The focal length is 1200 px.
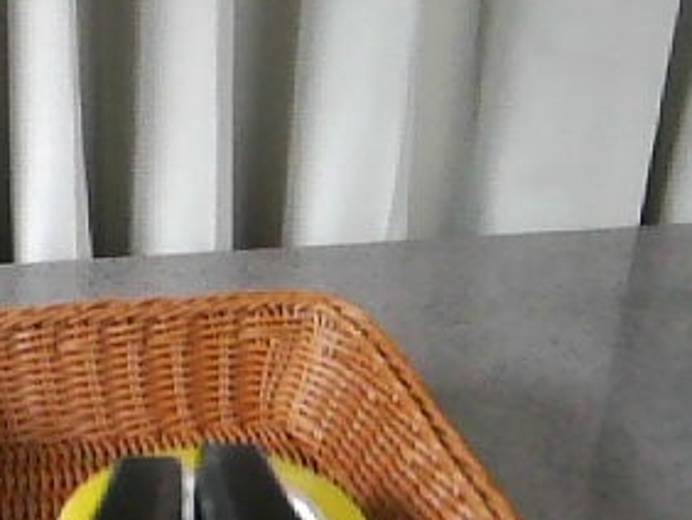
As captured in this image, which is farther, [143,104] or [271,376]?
[143,104]

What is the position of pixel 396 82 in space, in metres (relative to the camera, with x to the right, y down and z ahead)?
(0.031, -0.112, 0.760)

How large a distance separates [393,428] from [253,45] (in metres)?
0.334

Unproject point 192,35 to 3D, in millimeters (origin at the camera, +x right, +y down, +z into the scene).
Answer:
(-92, -136, 719)

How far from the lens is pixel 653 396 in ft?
2.180

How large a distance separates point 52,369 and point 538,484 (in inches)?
9.16

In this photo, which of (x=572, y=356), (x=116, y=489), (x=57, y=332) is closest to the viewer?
(x=116, y=489)

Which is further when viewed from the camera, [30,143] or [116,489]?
[30,143]

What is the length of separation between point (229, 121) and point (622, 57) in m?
0.264

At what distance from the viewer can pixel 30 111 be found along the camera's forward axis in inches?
28.26

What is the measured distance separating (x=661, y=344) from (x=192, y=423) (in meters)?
0.296

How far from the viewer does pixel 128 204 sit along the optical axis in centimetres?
77.4

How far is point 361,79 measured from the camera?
2.499ft

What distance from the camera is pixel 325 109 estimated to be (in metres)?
0.774

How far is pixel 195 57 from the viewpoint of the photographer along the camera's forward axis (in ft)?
2.380

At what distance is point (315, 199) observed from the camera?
0.805 m

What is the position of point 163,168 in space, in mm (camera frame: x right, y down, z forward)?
(-117, -59, 761)

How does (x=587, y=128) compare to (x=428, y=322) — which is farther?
(x=587, y=128)

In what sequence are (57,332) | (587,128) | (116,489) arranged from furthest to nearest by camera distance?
1. (587,128)
2. (57,332)
3. (116,489)

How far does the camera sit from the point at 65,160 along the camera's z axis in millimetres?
733

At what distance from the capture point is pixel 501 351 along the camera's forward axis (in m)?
0.697

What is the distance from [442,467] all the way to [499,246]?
380 mm

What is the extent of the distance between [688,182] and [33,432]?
51.8 cm
